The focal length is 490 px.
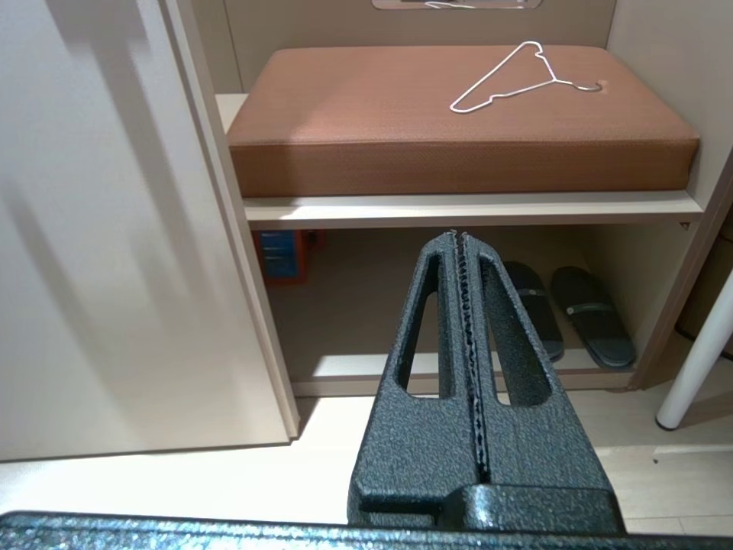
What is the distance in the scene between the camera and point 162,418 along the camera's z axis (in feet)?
2.81

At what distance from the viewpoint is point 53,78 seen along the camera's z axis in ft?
1.67

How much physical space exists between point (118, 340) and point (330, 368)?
1.249 feet

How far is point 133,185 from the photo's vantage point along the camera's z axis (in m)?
0.58

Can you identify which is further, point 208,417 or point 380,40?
point 380,40

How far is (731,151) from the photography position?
61.4 centimetres

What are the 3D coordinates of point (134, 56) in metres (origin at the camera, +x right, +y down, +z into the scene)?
(-0.222, -0.211, 0.497)

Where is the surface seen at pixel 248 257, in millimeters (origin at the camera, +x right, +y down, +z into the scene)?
(-153, -24, 666)

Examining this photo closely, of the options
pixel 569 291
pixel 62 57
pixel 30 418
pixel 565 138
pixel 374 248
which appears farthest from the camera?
pixel 374 248

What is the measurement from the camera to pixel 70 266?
2.155 ft

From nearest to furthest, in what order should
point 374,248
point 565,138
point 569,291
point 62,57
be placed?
1. point 62,57
2. point 565,138
3. point 569,291
4. point 374,248

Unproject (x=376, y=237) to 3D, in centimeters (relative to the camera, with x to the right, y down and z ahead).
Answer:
(2.7, -9.7, 126.4)

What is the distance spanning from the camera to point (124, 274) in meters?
0.66

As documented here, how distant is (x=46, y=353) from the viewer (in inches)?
29.76

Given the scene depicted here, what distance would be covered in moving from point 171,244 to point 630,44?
884 mm

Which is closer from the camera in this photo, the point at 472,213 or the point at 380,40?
the point at 472,213

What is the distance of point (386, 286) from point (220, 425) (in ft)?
1.50

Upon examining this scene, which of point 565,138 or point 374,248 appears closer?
point 565,138

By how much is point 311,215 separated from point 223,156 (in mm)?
175

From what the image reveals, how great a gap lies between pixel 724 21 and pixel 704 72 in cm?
6.9

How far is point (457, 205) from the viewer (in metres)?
0.72

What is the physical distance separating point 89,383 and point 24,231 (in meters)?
0.28

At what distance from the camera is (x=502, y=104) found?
76.2cm
